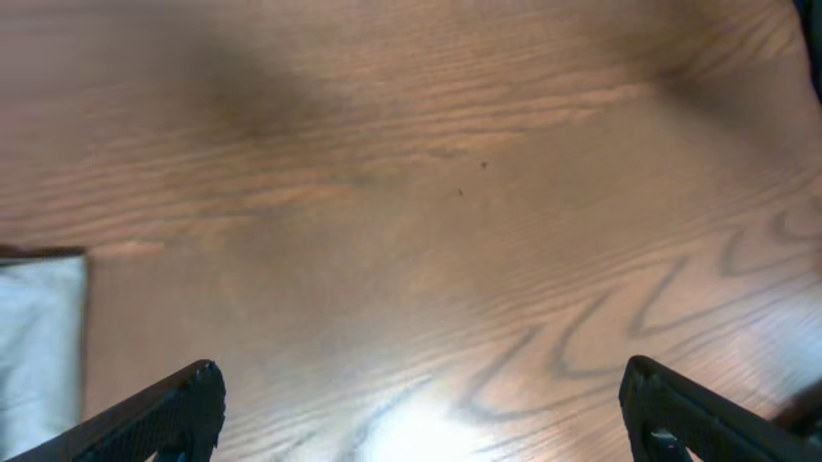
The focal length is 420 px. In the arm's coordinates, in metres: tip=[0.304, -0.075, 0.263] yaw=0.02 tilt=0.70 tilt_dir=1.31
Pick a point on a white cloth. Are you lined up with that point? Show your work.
White cloth: at (44, 281)
Where the gripper would land if lowered vertically: (340, 335)
Offset right in the picture ≈ -0.208 m
Offset up in the picture ≈ 0.036 m
Picture right, in the arm's axes = (cos(yaw), sin(yaw)) = (cos(0.02), sin(0.02)) = (1.000, 0.020)
Picture up, in the arm's axes = (-sin(yaw), cos(yaw)) = (-0.020, 1.000)
Move = offset right * picture right + offset up * picture up = -0.208 * (1.000, 0.020) + 0.036 * (-0.020, 1.000) = (-0.209, 0.032) m
Goal = tip + move = (0.304, -0.075) + (-0.209, 0.032) = (0.095, -0.043) m
Length of the move = sqrt((-0.209)^2 + 0.032^2) = 0.211 m
Lined up (within 0.02 m)? 0.211 >= 0.02, so no
